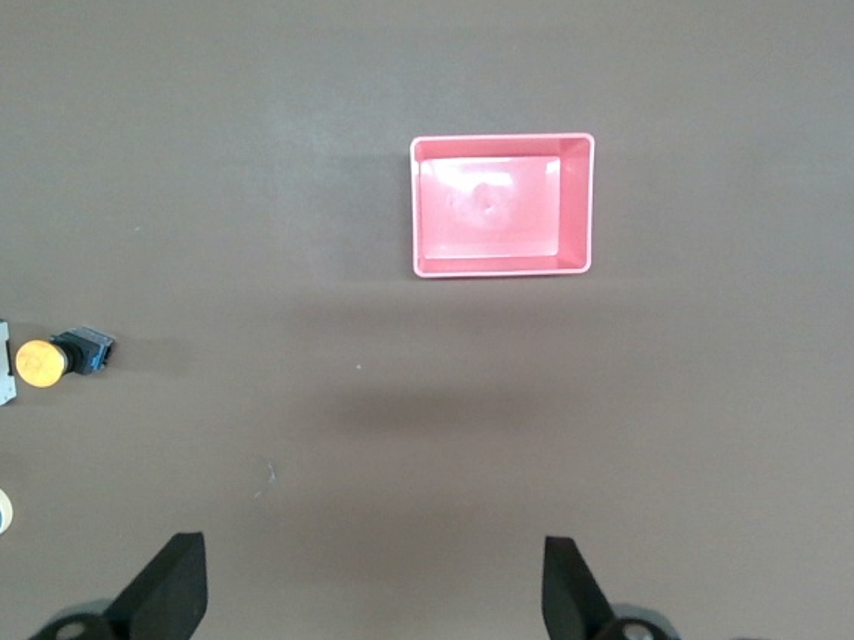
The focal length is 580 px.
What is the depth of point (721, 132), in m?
0.517
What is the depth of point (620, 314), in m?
0.549
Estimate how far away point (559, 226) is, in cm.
52.9
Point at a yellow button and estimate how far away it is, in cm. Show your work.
Location: (39, 361)
Edge pixels: (23, 345), (57, 379)
Size in pixels = √((57 − 23)² + (379 − 345)²) = 48 px
Physical size ≈ 3.8 cm
Distance = focal length × physical size ÷ size in pixels = 580 × 3.8 ÷ 48 = 45.9 cm
